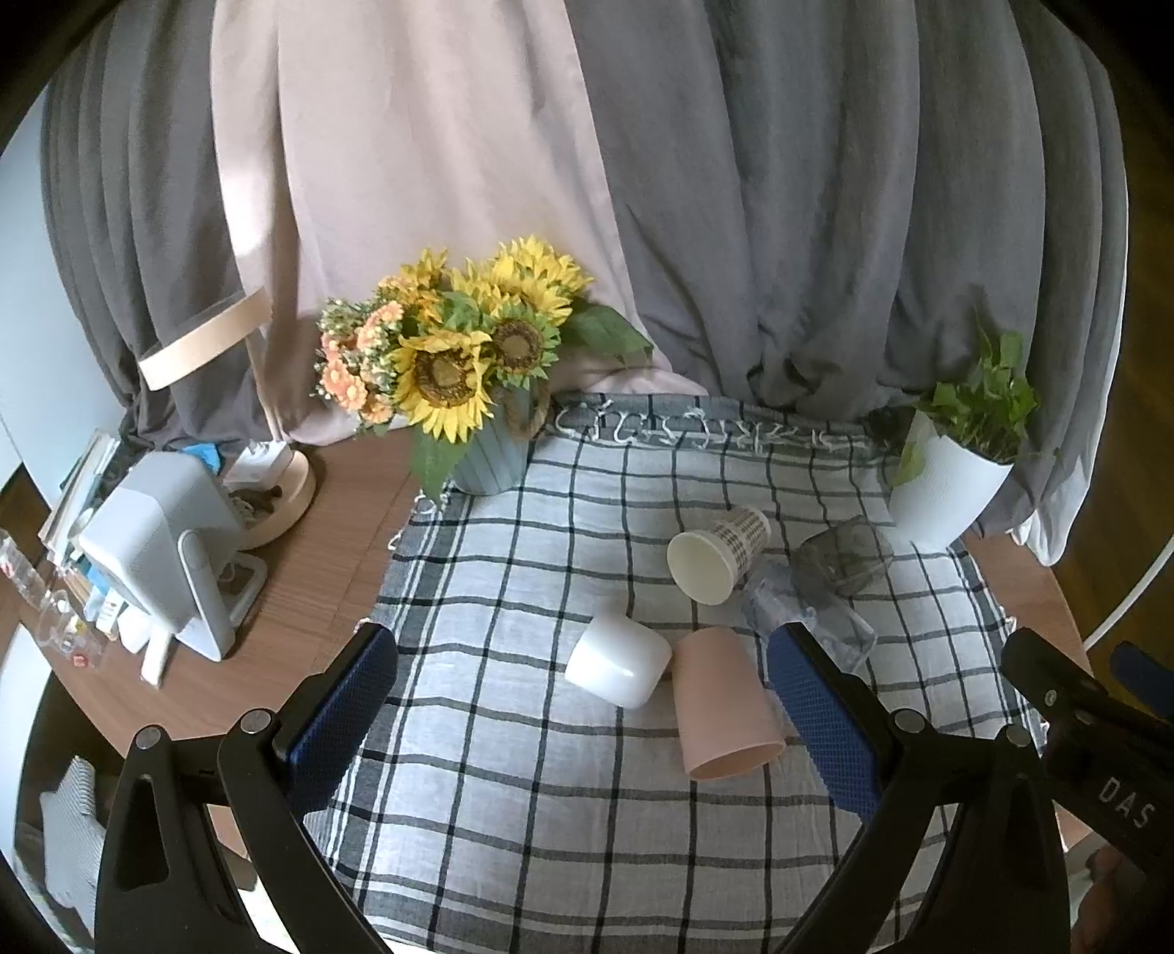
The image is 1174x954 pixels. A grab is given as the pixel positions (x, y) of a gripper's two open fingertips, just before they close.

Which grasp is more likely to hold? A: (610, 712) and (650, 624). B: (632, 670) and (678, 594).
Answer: A

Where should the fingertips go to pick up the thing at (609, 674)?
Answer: [[576, 696], [652, 625]]

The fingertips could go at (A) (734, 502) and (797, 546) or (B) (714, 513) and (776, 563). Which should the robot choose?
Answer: B

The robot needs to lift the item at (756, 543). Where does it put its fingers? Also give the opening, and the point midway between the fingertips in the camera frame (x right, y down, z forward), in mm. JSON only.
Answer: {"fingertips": [[698, 525], [770, 573]], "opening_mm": 88, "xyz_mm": [145, 49, 410]}

